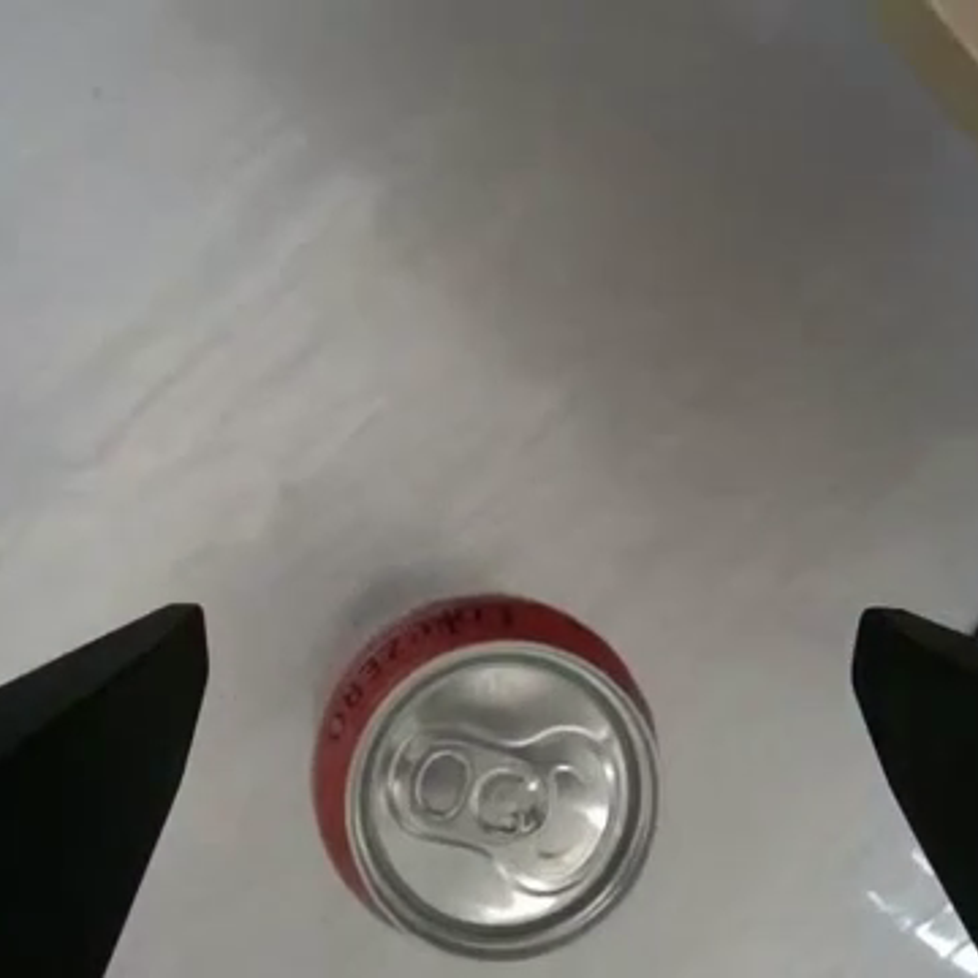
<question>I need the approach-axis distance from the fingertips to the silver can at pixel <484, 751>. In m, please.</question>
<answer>0.028</answer>
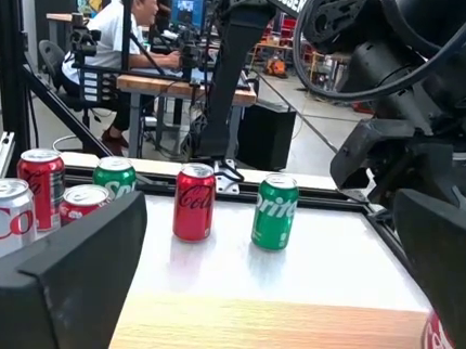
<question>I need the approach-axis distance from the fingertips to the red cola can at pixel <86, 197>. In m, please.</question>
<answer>0.308</answer>
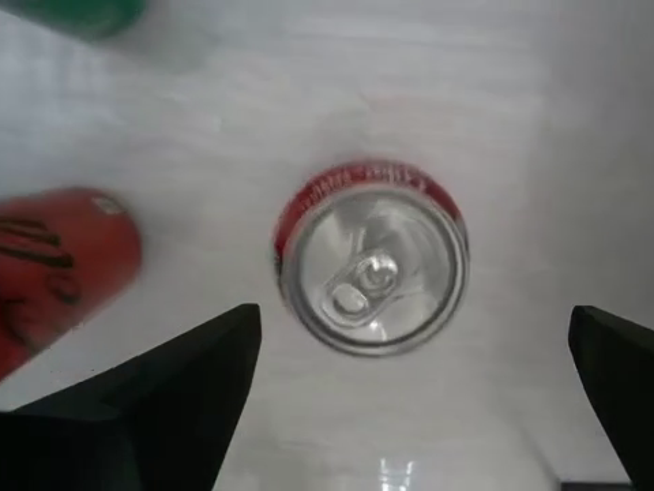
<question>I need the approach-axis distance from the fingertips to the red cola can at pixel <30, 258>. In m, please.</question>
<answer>0.050</answer>
